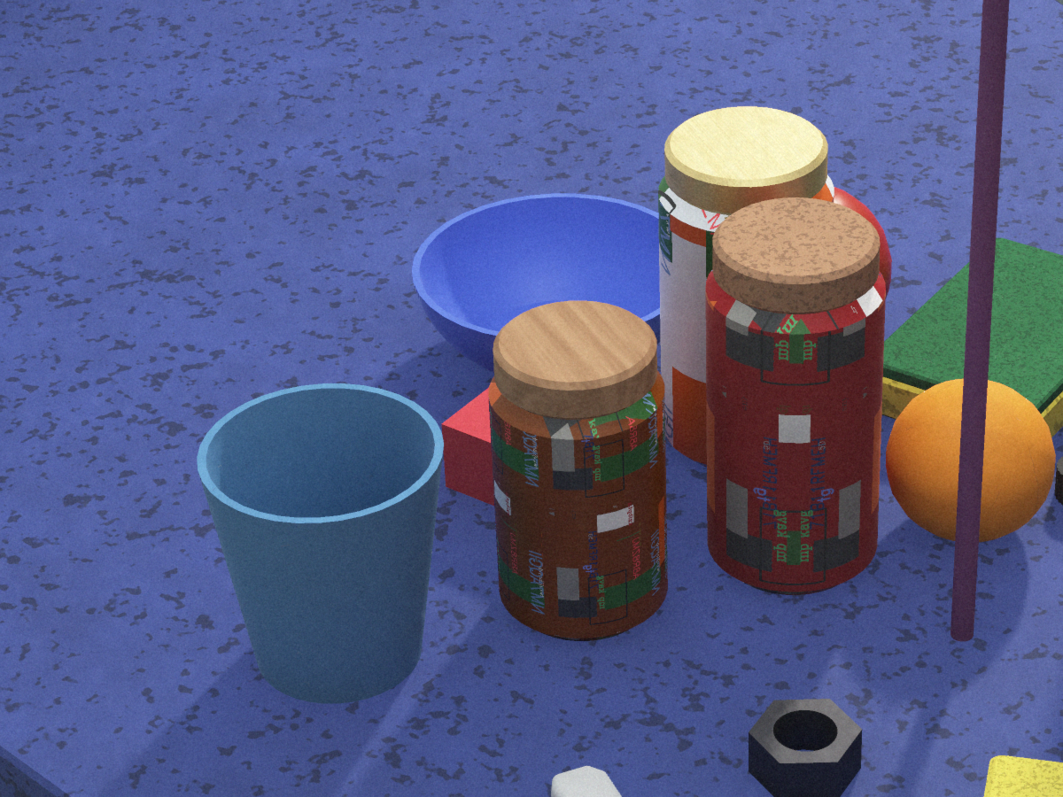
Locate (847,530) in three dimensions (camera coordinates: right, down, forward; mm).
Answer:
(111, 46, 1029)

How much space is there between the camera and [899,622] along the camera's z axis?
103.0 cm

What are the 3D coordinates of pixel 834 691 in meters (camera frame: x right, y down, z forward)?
(0.103, 0.100, 1.000)

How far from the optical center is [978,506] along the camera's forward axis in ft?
3.247

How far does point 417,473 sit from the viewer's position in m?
1.007

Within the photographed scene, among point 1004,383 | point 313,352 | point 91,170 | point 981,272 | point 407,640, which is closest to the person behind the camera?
point 981,272

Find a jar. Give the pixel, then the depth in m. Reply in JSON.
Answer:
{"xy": [578, 469], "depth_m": 0.981}

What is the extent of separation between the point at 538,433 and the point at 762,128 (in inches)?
6.49

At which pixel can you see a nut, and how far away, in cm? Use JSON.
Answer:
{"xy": [804, 733], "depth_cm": 97.1}

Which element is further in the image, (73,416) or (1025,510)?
(73,416)

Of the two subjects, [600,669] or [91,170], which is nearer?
[600,669]

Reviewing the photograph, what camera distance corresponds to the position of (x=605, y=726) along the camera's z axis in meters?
0.989

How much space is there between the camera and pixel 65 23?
4.781ft

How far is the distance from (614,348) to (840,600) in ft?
0.441

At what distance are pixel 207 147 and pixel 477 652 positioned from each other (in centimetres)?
39.9

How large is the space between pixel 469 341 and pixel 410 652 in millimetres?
167

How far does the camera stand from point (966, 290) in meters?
1.168

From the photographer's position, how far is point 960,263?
1232mm

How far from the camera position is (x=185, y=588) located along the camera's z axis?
106.3cm
